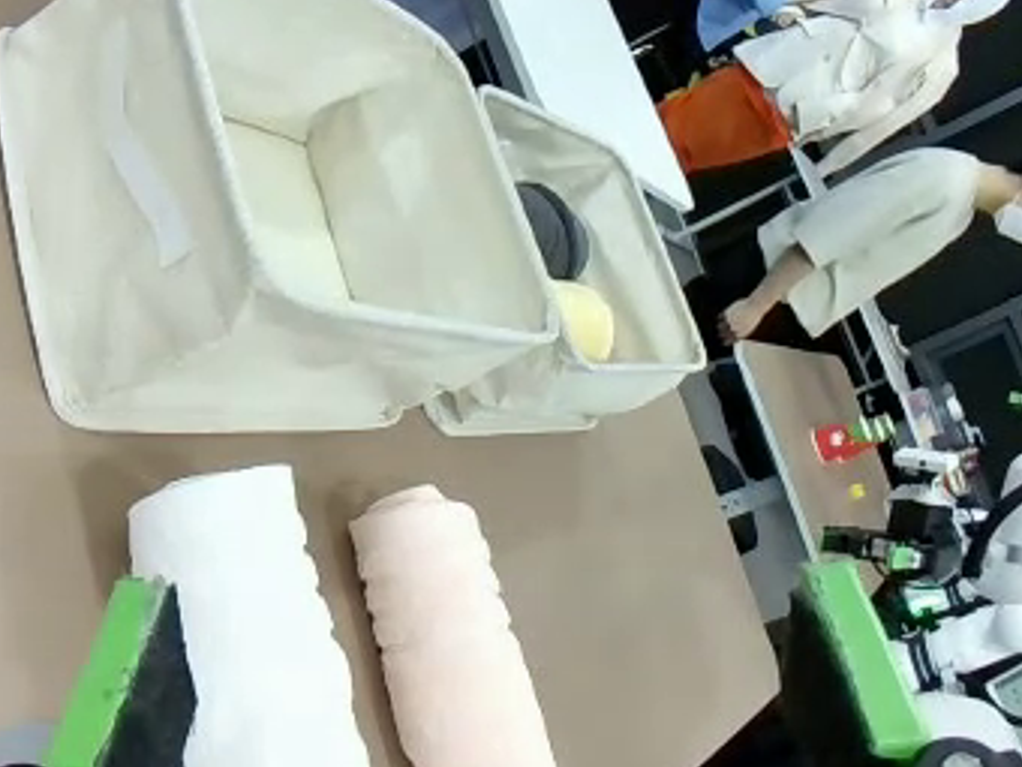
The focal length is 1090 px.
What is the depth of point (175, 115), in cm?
44.7
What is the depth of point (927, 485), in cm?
116.9
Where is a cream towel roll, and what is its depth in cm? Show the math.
Position in the image: (470, 729)
Opposite edges: (392, 701), (524, 660)
Apparent size = sqrt((524 - 392)^2 + (701 - 660)^2) = 138 px
Actual size ≈ 7.4 cm
Depth = focal length * actual size / apparent size = 1090 * 7.4 / 138 = 58.4 cm
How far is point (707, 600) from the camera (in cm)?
103.9
